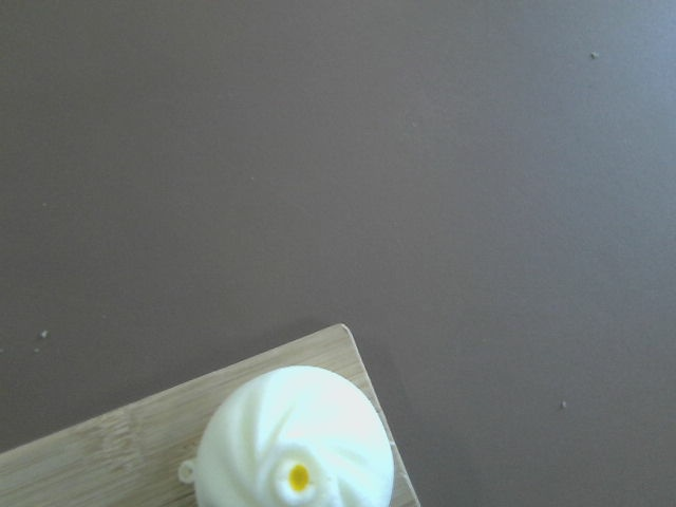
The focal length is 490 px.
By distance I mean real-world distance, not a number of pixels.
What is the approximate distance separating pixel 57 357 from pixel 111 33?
14.0 cm

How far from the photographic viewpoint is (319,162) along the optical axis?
0.211 m

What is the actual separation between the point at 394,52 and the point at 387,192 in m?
0.072

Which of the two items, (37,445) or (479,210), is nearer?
(37,445)

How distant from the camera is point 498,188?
21.8 cm

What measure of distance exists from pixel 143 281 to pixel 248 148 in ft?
0.228

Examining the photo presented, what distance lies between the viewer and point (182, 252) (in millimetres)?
193

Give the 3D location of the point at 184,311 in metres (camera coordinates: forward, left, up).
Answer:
(0.187, 0.059, -0.021)

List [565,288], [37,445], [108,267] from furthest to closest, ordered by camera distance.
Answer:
[565,288] → [108,267] → [37,445]

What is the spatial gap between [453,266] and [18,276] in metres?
0.169

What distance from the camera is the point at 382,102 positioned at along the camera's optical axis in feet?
0.731

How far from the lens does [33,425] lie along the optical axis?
0.170 m

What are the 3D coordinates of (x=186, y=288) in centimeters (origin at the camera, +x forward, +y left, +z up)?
(18.9, 5.9, -1.3)

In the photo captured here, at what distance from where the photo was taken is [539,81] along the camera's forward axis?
23.7 centimetres

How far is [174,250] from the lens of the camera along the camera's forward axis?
193mm

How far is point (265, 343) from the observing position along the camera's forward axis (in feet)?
0.613

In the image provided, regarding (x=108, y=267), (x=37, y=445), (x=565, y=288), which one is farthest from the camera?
(x=565, y=288)

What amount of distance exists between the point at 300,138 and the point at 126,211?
0.078 m

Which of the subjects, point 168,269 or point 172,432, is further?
point 168,269

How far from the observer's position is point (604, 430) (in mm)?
194

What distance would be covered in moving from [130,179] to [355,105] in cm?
10.1

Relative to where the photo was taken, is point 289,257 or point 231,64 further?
point 231,64

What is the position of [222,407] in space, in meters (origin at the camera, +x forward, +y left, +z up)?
(0.144, 0.034, -0.044)
